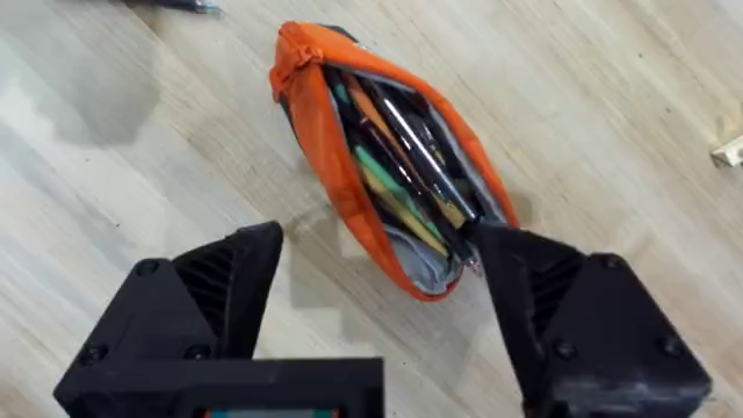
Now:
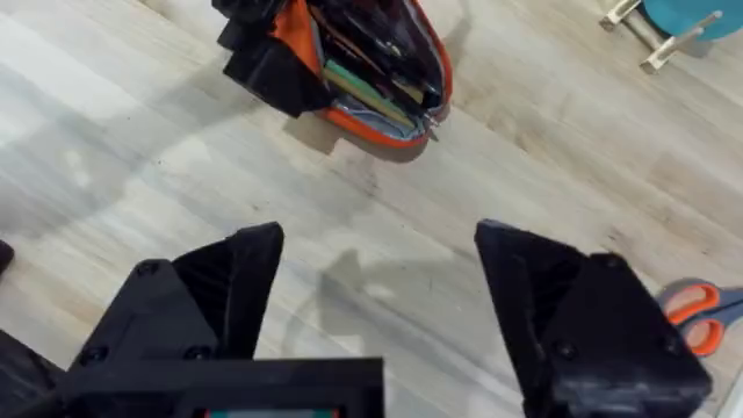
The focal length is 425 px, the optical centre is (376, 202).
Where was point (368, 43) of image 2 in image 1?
[408, 138]
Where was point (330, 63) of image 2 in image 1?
[358, 150]
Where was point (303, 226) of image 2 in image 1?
[283, 340]
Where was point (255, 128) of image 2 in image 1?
[247, 204]
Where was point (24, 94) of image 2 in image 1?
out of view
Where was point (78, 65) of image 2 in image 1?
[31, 75]
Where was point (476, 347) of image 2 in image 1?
out of view
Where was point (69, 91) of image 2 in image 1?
[15, 108]
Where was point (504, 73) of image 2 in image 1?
[574, 196]
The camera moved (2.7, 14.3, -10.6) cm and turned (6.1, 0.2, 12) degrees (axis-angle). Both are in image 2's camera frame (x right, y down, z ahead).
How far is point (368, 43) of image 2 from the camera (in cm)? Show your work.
Same point in image 1: (408, 138)
Lens distortion: small
Corrected for the turn = (408, 138) rotated by (-6.1, -0.2, -12) degrees = (397, 178)
Parallax in y = 178 - 43 = 135 px
Pixels from centre = 178 - 202 = -24 px
Depth = (focal length × move down - pixels from centre × move ahead) / parallax = (425 × 14.3 - (-24) × (-10.6)) / 135 = (6077.5 - 254.4) / 135 = 5823.1 / 135 = 43.1 cm
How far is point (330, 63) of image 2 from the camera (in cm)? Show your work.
Same point in image 1: (358, 150)
Lens distortion: small
Corrected for the turn = (358, 150) rotated by (-6.1, -0.2, -12) degrees = (351, 200)
Parallax in y = 200 - 63 = 137 px
Pixels from centre = 200 - 202 = -2 px
Depth = (focal length × move down - pixels from centre × move ahead) / parallax = (425 × 14.3 - (-2) × (-10.6)) / 137 = (6077.5 - 21.2) / 137 = 6056.3 / 137 = 44.2 cm
